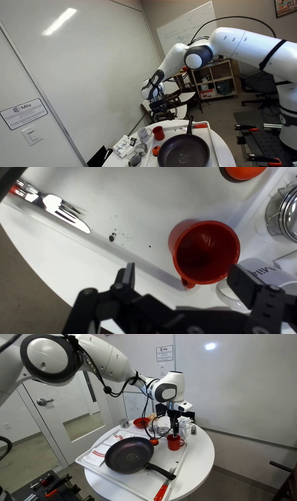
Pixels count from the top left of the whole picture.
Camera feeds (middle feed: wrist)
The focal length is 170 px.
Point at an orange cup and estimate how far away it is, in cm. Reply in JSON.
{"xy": [206, 251], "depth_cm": 30.3}
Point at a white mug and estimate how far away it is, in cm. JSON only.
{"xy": [264, 270], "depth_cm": 26.0}
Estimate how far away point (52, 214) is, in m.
0.283
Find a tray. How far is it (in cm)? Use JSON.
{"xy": [143, 199], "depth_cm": 28.4}
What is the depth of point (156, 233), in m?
0.302
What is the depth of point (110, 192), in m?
0.280
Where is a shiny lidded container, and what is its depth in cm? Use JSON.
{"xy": [286, 215], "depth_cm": 26.2}
